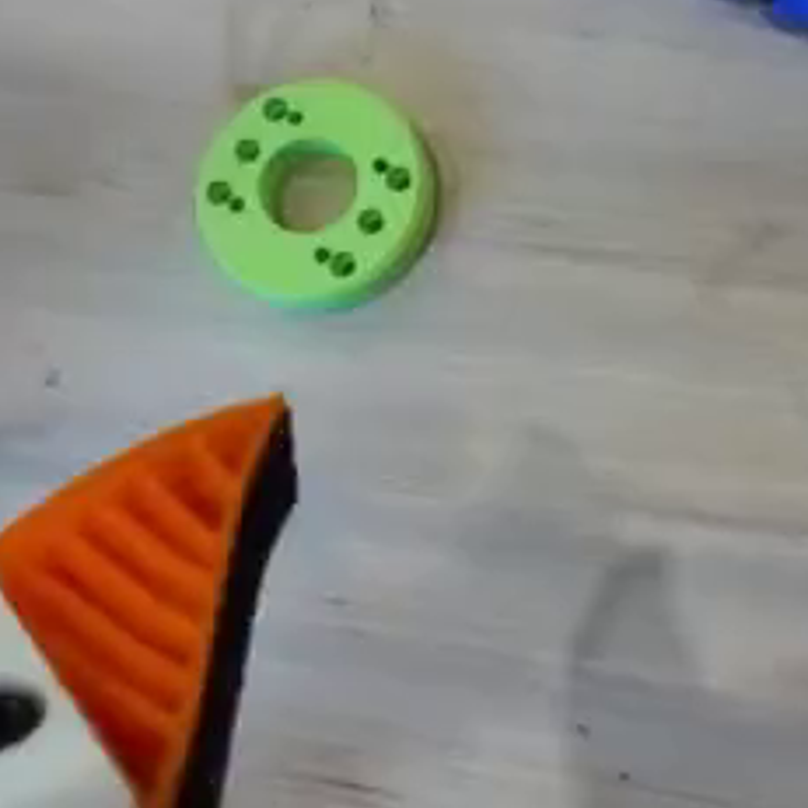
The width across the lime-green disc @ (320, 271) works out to 9.0 cm.
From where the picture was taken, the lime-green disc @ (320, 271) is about 48.4 cm away.
